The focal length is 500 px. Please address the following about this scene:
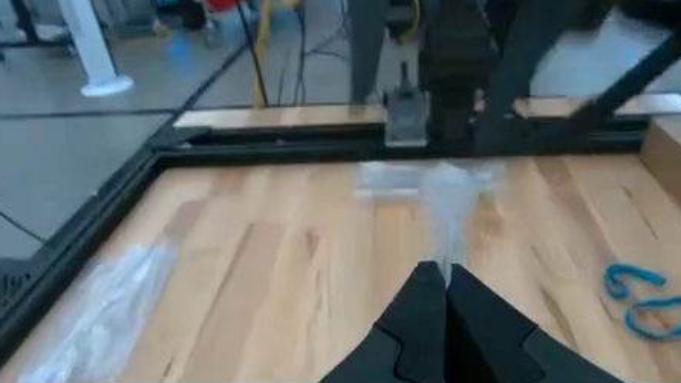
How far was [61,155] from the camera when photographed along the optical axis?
2609 millimetres

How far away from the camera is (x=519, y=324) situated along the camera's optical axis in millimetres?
72

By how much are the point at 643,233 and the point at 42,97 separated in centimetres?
372.1

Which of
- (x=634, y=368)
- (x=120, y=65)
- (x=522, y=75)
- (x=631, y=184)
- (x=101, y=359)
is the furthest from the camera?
(x=120, y=65)

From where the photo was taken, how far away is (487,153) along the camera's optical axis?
1.953 ft

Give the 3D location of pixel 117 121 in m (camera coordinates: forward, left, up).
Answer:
(2.927, 1.235, 0.386)

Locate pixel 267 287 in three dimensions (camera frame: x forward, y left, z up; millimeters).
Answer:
(442, 63, -84)

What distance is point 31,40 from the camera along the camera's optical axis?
3960mm

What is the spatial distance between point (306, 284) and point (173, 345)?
0.114m

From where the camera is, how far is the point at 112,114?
3016 mm

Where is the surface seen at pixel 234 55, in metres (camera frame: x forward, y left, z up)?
(3.743, 0.756, 0.985)

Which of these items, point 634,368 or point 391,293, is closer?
point 634,368

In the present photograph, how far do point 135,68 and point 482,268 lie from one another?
3.826 m

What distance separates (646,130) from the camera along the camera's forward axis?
1.893 feet

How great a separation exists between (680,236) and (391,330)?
0.476 m

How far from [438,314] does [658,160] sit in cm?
55.5

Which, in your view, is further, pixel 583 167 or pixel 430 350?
pixel 583 167

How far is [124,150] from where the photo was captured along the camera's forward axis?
257.4 cm

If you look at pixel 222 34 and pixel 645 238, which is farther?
pixel 222 34

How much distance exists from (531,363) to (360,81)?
0.096 meters

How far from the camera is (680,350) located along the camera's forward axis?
328 mm

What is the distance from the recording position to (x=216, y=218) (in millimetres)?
545

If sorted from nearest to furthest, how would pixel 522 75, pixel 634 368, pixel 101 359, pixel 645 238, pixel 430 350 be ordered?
pixel 430 350 → pixel 522 75 → pixel 634 368 → pixel 101 359 → pixel 645 238
